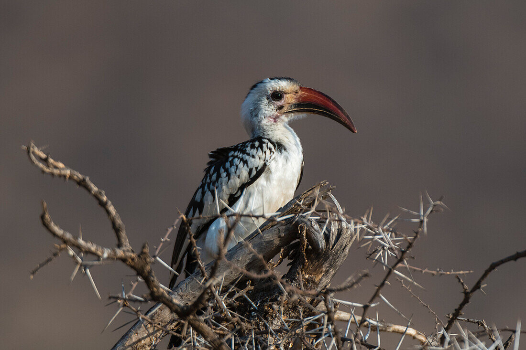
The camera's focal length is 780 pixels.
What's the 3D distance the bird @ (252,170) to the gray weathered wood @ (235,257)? 19.3 cm.
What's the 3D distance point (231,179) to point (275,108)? 13.2 cm.
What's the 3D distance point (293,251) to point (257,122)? 25.6 cm.
